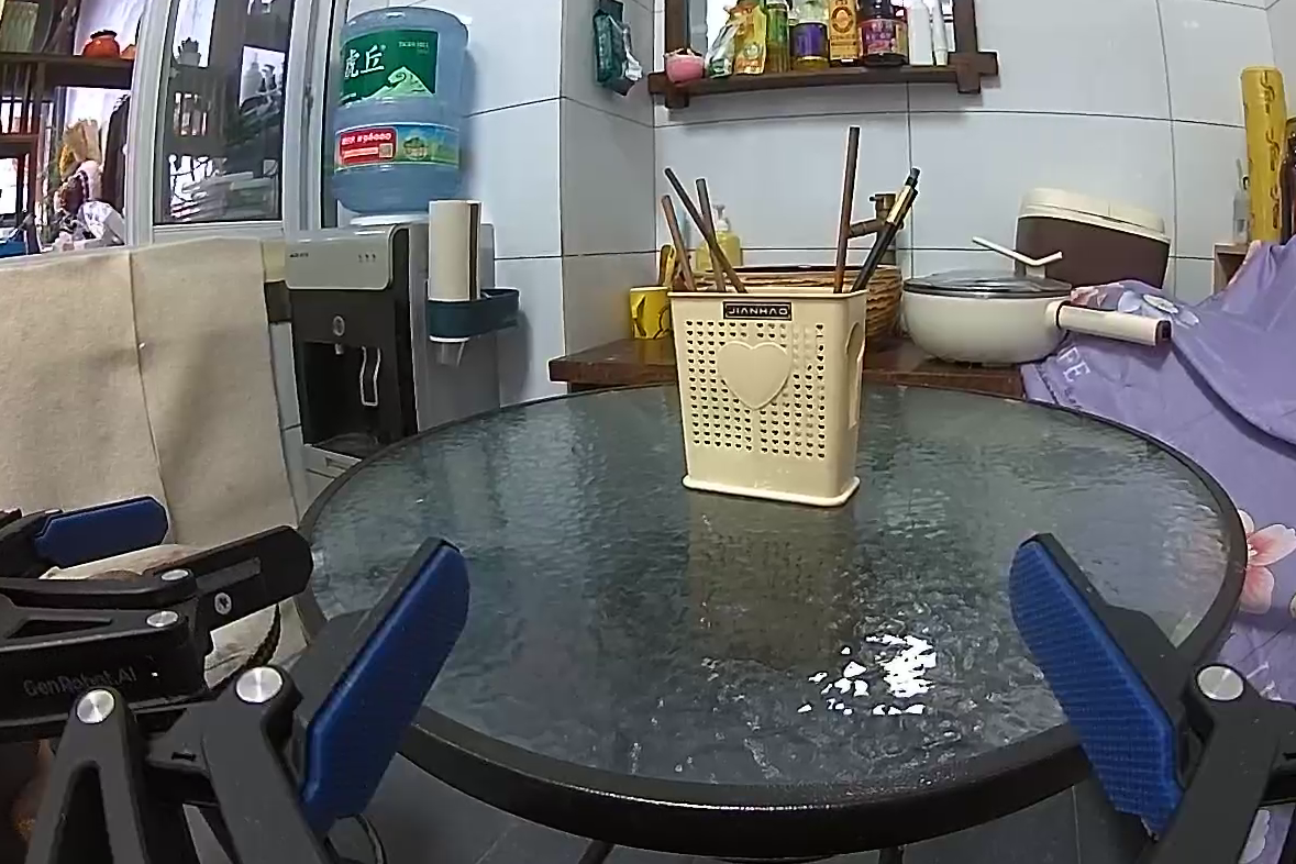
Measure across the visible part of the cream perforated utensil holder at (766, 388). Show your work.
Actual size ≈ 15.8 cm
Edge pixels: (758, 496), (769, 289)
Apparent size = √((769 - 758)² + (496 - 289)²) = 207 px
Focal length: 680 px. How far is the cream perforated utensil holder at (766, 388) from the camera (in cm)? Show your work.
Distance = focal length · actual size / apparent size = 680 · 15.8 / 207 = 51.9 cm
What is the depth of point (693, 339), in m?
0.511
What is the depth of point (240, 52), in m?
1.017
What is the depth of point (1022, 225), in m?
1.175
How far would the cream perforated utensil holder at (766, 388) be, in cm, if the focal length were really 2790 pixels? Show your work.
Distance = focal length · actual size / apparent size = 2790 · 15.8 / 207 = 213.0 cm
